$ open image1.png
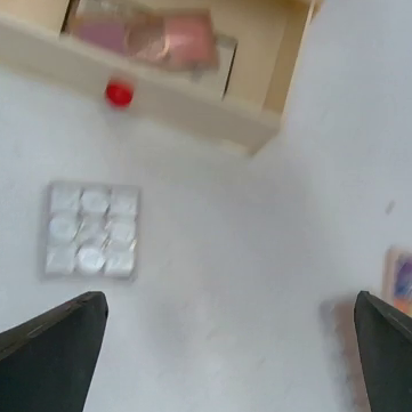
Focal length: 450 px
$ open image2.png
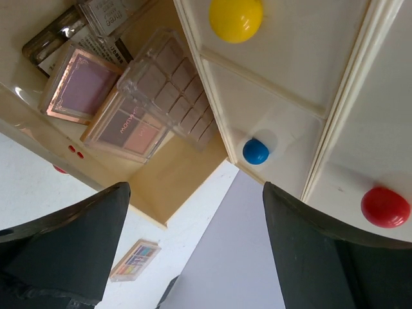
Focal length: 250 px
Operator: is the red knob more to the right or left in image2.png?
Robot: right
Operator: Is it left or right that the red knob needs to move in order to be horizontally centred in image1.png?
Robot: right
